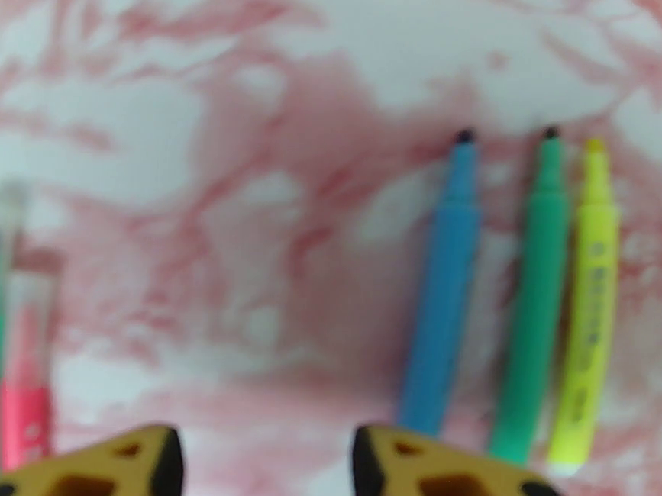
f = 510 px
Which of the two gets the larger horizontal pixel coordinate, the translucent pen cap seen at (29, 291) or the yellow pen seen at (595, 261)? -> the yellow pen
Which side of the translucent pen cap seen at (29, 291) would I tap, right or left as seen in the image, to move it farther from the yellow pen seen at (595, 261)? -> right
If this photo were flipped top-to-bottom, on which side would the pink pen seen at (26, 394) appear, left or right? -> left
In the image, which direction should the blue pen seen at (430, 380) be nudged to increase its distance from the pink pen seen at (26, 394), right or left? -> right
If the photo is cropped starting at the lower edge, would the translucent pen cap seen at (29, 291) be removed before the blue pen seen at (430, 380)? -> no
